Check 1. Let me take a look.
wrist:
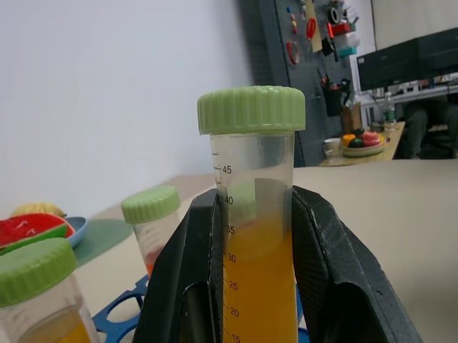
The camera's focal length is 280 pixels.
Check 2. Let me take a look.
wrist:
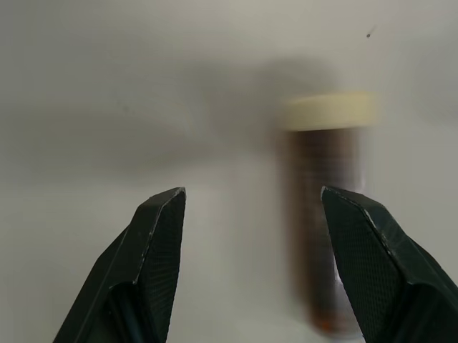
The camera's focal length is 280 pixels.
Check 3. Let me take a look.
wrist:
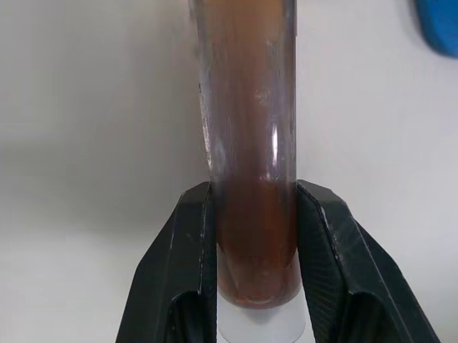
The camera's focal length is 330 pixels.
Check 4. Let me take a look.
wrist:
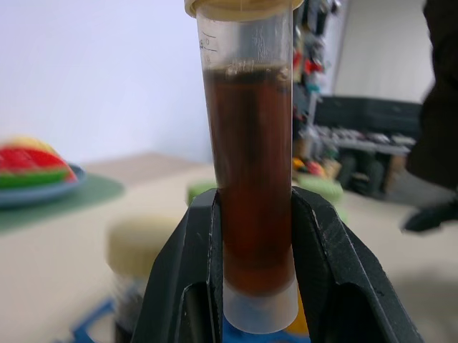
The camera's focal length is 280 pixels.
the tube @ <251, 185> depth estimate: 8 centimetres
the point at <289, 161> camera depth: 8 centimetres
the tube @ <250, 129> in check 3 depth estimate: 8 centimetres
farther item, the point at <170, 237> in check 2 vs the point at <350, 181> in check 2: the point at <350, 181> in check 2
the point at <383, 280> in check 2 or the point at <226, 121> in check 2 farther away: the point at <226, 121> in check 2
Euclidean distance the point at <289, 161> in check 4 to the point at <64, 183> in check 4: 46 centimetres
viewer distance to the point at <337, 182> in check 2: 13 centimetres
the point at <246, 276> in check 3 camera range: 9 centimetres
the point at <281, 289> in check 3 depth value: 9 centimetres
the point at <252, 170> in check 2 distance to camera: 14 centimetres
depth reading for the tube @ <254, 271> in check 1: 9 centimetres
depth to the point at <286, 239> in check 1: 9 centimetres
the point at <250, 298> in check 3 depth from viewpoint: 9 centimetres
